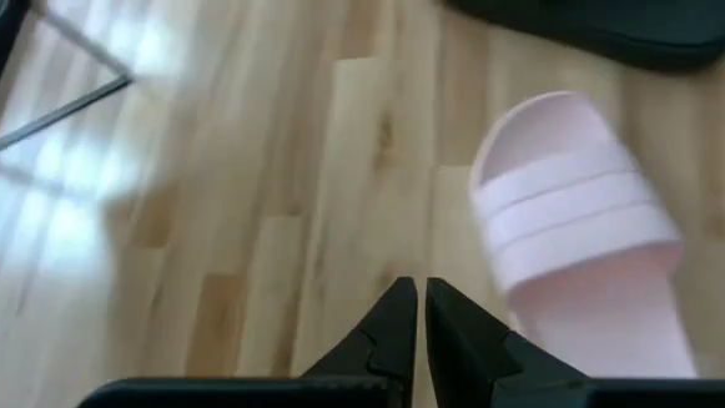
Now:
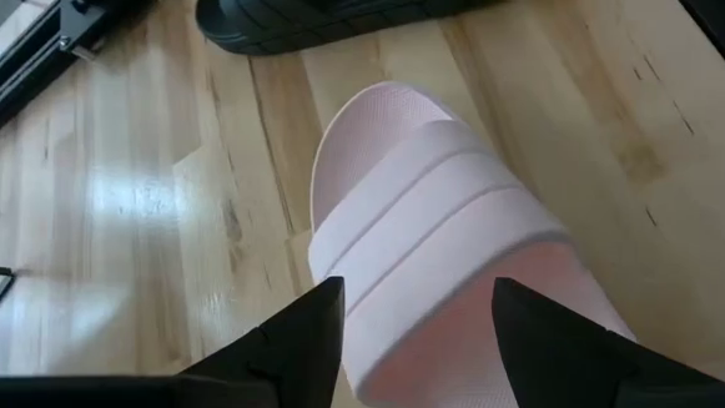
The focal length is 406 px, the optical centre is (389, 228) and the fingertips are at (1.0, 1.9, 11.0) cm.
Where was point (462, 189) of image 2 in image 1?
[632, 195]
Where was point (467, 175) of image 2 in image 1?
[635, 187]
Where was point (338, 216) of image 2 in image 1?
[520, 176]
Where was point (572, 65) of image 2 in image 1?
[699, 146]
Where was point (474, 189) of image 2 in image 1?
[637, 198]
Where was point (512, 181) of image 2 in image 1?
[660, 202]
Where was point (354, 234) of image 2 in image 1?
[529, 192]
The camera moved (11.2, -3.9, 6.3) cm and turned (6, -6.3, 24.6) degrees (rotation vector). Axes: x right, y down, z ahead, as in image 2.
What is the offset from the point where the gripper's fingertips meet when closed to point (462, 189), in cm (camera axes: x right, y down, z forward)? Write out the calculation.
In image 1: (632, 195)
Lens distortion: small
Corrected for the turn = (632, 195) rotated by (-6, 6.3, -24.6) degrees = (661, 122)
Shift in x = 661 - 462 = 199 px
Pixels from centre = 661 - 389 = 272 px
Depth = (focal length * move right - pixels from centre * move ahead) / shift = (406 * 11.2 - 272 * 6.3) / 199 = (4547.2 - 1713.6) / 199 = 2833.6 / 199 = 14.2 cm
Right of the camera = (x - centre x) * depth / focal length = (462 - 389) * 14.2 / 406 = 2.6 cm
Down from the camera = (y - centre y) * depth / focal length = (189 - 228) * 14.2 / 406 = -1.4 cm
Offset = (right, down, depth) - fingertips = (2.6, -1.4, 14.2) - (1.0, 1.9, 11.0) = (1.6, -3.3, 3.2) cm
Between the fingers? no
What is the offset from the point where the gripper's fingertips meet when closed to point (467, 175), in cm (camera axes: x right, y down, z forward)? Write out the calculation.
In image 1: (635, 187)
Lens distortion: small
Corrected for the turn = (635, 187) rotated by (-6, 6.3, -24.6) degrees = (660, 113)
Shift in x = 660 - 467 = 193 px
Pixels from centre = 660 - 389 = 271 px
Depth = (focal length * move right - pixels from centre * move ahead) / shift = (406 * 11.2 - 271 * 6.3) / 193 = (4547.2 - 1707.3) / 193 = 2839.9 / 193 = 14.7 cm
Right of the camera = (x - centre x) * depth / focal length = (467 - 389) * 14.7 / 406 = 2.8 cm
Down from the camera = (y - centre y) * depth / focal length = (175 - 228) * 14.7 / 406 = -1.9 cm
Offset = (right, down, depth) - fingertips = (2.8, -1.9, 14.7) - (1.0, 1.9, 11.0) = (1.8, -3.8, 3.7) cm
Between the fingers? no
